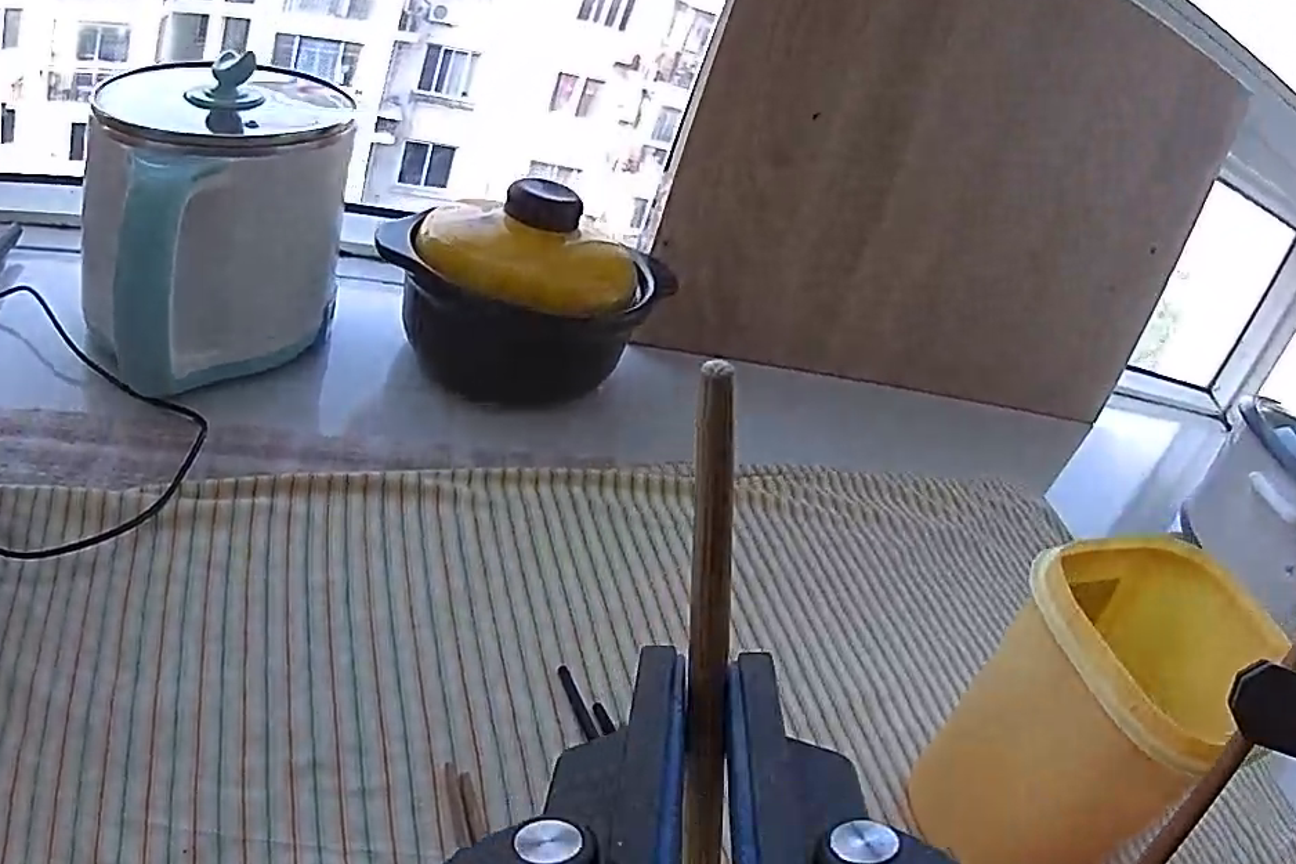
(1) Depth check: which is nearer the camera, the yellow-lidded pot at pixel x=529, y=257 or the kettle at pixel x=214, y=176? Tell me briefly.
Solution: Pretty sure it's the kettle.
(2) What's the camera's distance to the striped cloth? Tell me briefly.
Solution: Around 27.2 centimetres.
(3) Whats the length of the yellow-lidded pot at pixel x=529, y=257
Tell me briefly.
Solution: It's about 13.9 centimetres long.
